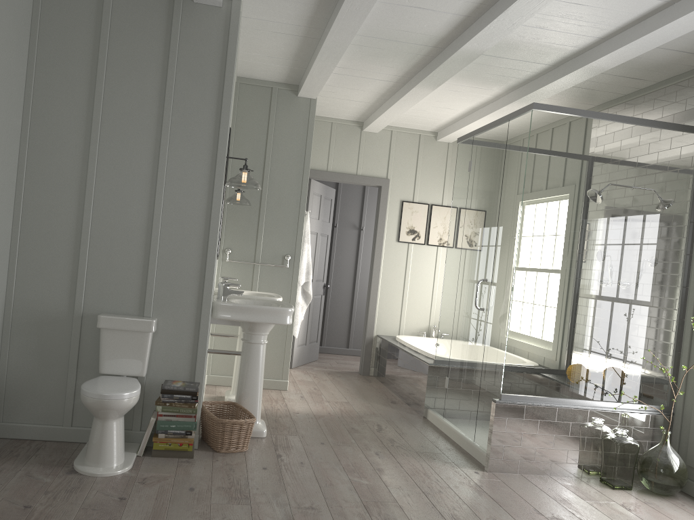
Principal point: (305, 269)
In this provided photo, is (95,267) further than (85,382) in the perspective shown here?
Yes

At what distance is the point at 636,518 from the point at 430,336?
140 inches

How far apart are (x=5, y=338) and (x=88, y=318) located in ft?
1.56

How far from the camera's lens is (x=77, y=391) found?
3560 millimetres

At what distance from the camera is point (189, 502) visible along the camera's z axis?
9.48 ft

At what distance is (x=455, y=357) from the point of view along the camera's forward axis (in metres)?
4.61

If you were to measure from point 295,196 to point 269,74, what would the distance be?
1079mm

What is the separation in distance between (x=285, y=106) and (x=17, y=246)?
280 centimetres

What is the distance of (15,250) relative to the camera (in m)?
3.48

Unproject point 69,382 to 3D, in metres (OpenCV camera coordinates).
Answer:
(-1.39, 0.67, 3.54)

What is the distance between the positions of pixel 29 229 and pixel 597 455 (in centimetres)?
381

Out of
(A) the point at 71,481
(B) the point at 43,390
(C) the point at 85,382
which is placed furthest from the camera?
(B) the point at 43,390

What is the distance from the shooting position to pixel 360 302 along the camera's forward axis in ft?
26.2

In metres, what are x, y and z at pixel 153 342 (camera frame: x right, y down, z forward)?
(-0.91, 0.44, 3.61)

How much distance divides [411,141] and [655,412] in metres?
3.76

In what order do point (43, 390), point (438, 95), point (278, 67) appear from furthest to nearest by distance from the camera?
point (438, 95) → point (278, 67) → point (43, 390)

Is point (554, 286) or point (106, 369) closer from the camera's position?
point (106, 369)

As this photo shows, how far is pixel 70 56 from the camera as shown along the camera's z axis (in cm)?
349

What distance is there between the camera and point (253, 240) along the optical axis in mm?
5435

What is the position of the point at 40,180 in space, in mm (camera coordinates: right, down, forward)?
(-1543, -519, 3493)

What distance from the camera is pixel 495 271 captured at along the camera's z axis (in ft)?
13.4

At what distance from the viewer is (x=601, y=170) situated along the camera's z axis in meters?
3.87

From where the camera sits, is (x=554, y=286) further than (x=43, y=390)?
Yes
